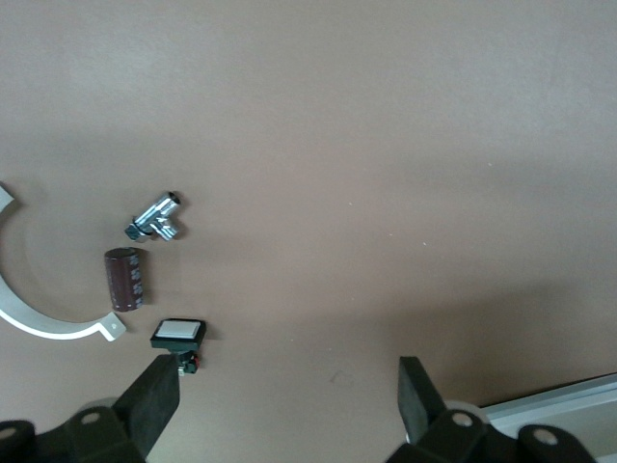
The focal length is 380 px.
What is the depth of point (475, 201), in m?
0.358
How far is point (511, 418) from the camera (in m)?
0.410
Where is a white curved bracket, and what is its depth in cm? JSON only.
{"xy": [15, 311], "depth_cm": 40.1}
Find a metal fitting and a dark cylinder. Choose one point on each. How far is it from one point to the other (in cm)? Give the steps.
Metal fitting: pixel (155, 219), depth ≈ 35.7 cm
Dark cylinder: pixel (122, 272), depth ≈ 37.0 cm
Difference across the image ≈ 6.5 cm
Depth difference = 37.0 - 35.7 = 1.3 cm
Distance = sqrt(difference across the image^2 + depth difference^2) = sqrt(6.5^2 + 1.3^2) = 6.6 cm
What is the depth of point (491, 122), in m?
0.335
